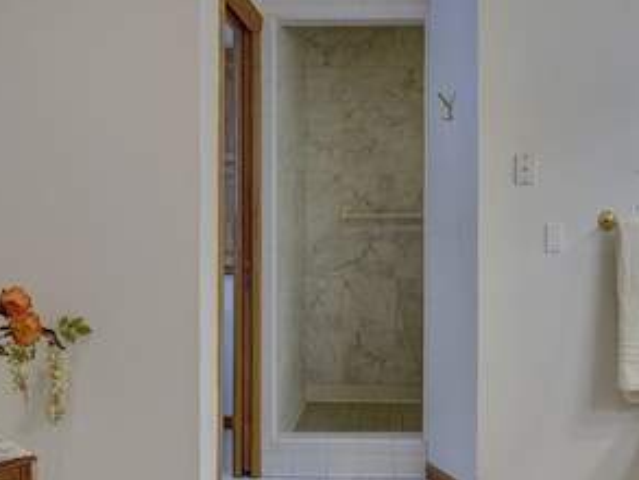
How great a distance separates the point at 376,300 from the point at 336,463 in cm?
140

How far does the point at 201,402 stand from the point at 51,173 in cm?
92

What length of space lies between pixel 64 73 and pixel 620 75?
2.07 metres

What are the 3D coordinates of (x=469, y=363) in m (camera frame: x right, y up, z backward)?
(0.63, -0.51, -2.79)

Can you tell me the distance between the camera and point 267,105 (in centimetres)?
327

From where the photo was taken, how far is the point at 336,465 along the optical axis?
320 cm

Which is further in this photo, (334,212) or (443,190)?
(334,212)

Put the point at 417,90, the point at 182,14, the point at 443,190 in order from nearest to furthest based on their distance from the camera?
the point at 182,14 → the point at 443,190 → the point at 417,90

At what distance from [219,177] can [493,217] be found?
1.08m

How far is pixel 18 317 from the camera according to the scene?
2061 millimetres

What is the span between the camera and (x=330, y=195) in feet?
14.4

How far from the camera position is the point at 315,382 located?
14.7ft

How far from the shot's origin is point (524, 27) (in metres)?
2.65

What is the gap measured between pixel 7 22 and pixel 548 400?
2424 mm

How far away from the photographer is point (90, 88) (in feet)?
7.90

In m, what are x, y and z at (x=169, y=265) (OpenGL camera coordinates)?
(-0.49, -0.08, -2.38)

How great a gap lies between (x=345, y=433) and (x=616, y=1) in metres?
2.39

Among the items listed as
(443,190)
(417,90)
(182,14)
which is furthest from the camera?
(417,90)

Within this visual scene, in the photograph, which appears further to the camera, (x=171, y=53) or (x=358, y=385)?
(x=358, y=385)

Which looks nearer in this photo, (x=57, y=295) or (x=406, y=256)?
(x=57, y=295)

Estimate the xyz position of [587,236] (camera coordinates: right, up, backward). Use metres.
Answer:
(1.09, 0.01, -2.65)

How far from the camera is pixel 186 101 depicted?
2.36 meters

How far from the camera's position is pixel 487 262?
2.71 metres
